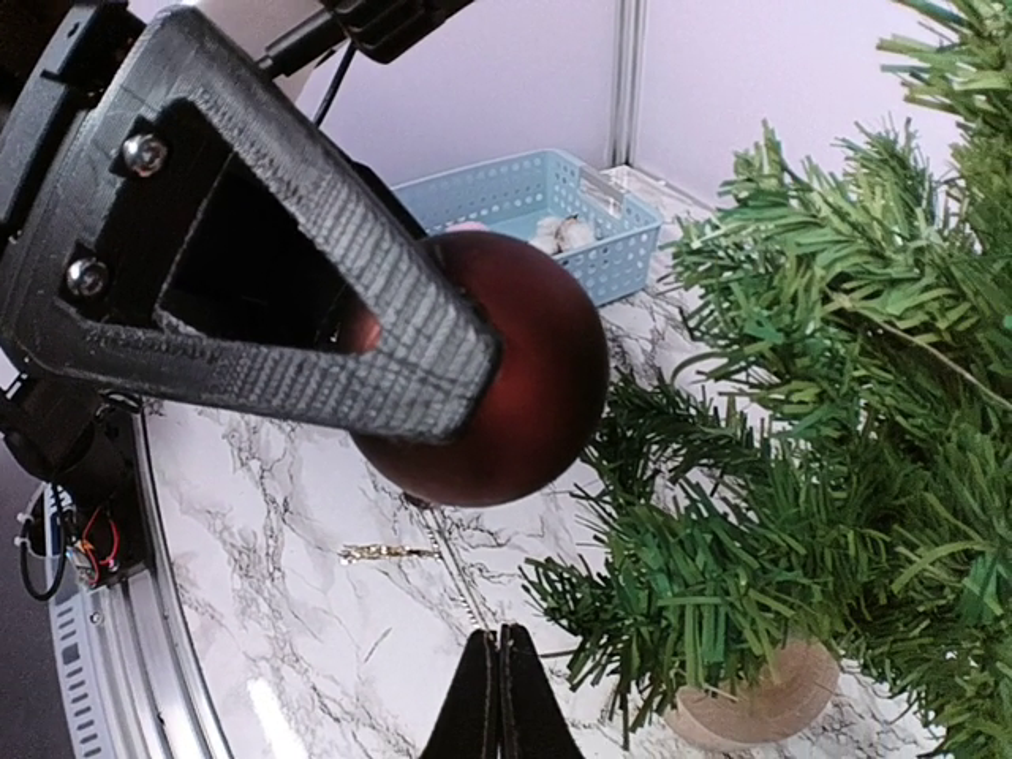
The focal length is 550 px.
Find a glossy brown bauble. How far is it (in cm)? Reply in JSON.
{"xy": [535, 418], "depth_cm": 7.7}
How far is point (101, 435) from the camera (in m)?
0.37
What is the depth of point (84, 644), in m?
0.30
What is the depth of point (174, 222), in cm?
7.7
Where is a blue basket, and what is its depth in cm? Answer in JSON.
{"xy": [511, 193], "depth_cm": 62.7}
